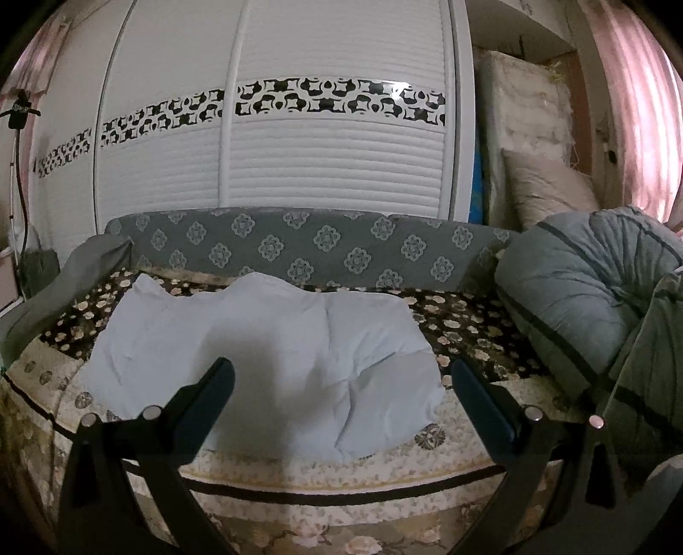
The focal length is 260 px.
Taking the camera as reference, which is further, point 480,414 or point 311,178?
point 311,178

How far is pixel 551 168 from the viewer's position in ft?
3.041

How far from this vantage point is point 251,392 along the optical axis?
27.7 cm

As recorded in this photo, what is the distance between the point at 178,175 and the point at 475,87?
1.692 metres

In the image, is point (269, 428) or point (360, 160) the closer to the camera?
point (269, 428)

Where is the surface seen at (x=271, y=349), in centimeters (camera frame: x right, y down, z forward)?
(-9.1, 8.6, 32.1)

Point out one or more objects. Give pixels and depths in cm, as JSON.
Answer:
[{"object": "large pale blue-white garment", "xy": [264, 362], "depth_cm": 30.6}]

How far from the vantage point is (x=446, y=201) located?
3.558ft

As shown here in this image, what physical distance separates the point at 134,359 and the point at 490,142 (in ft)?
5.233

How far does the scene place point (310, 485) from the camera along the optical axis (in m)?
0.261

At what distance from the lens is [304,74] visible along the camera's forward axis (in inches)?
34.31

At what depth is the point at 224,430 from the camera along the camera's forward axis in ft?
0.876

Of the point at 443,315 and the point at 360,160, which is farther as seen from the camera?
the point at 360,160

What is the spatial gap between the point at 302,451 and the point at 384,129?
112.6cm

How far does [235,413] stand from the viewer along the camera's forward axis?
26.7 cm

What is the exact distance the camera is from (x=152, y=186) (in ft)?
3.409

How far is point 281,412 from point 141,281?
413 millimetres

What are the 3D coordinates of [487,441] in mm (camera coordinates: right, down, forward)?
(53, 59, 74)
